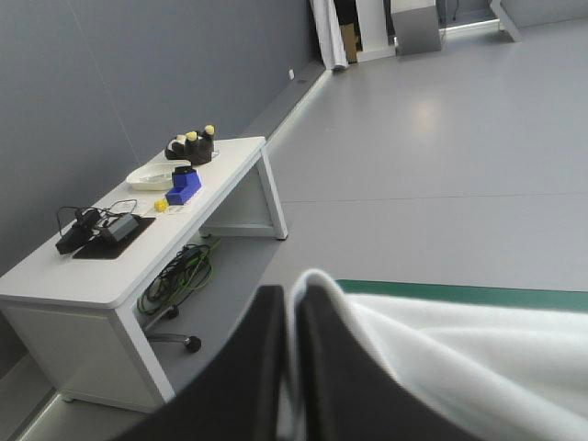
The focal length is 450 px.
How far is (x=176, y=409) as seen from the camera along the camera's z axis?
0.067m

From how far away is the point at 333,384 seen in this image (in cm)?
7.3

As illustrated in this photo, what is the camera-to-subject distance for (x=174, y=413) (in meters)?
0.065

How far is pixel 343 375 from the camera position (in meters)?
0.076

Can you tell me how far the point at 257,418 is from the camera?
0.208ft

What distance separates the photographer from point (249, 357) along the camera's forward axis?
81 mm

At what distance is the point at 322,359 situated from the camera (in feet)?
0.267

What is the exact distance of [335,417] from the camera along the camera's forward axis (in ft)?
0.208

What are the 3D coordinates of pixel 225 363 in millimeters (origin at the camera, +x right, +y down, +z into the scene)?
(-11, 29, 80)

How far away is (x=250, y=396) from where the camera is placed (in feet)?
0.227
